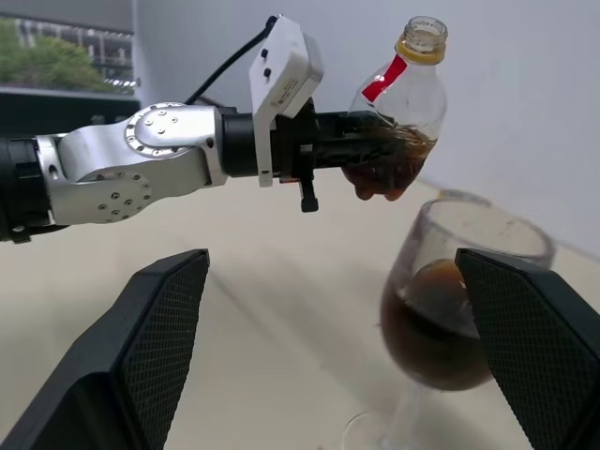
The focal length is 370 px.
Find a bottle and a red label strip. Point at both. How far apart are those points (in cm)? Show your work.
Bottle: pixel (398, 107), depth ≈ 25.4 cm
Red label strip: pixel (397, 67), depth ≈ 24.1 cm
Offset in the image plane ≈ 2.3 cm
Depth offset = 25.4 - 24.1 = 1.3 cm
Straight-line distance = √(offset in the image plane² + depth offset²) = √(2.3² + 1.3²) = 2.6 cm
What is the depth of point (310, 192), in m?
0.27
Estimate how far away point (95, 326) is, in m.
0.06
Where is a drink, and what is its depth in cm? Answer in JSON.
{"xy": [429, 333], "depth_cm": 16.7}
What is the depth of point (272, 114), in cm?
21.7
